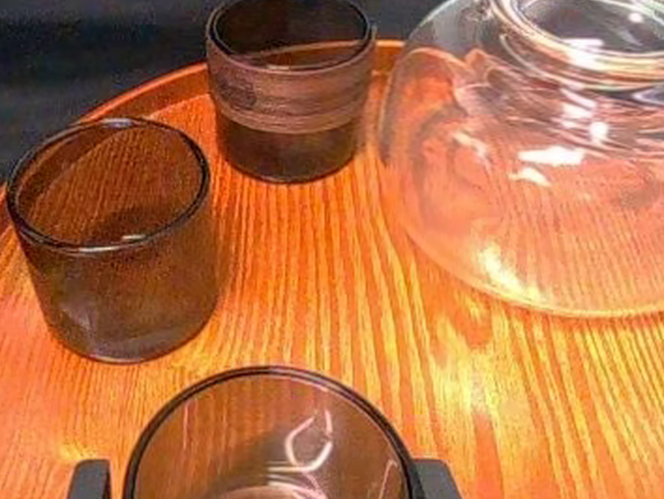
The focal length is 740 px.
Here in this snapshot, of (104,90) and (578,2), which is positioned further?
(104,90)

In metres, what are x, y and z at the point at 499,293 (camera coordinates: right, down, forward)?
(0.059, 0.016, 0.272)

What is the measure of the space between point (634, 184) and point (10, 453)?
212 millimetres

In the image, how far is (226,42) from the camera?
321 millimetres

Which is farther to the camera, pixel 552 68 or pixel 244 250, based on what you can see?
pixel 244 250

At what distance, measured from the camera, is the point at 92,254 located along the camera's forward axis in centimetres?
21.0

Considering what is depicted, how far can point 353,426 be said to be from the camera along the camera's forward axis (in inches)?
7.36

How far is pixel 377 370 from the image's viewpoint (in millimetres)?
259

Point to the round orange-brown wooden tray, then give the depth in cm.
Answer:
[569,438], 24.5 cm

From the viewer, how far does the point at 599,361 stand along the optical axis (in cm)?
26.7

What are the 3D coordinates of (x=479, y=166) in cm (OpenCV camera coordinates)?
(4.8, -2.8, 25.4)

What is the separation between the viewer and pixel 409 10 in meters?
0.453

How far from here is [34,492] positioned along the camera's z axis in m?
0.215

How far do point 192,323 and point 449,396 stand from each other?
0.299 feet

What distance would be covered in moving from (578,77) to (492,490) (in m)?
0.130

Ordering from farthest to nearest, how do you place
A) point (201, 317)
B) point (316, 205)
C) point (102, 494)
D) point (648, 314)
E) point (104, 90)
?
point (104, 90), point (316, 205), point (648, 314), point (201, 317), point (102, 494)

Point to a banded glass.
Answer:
(286, 81)

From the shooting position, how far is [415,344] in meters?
0.268

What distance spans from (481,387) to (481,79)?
0.340 feet

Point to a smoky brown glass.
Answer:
(269,498)

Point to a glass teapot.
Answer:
(588, 137)
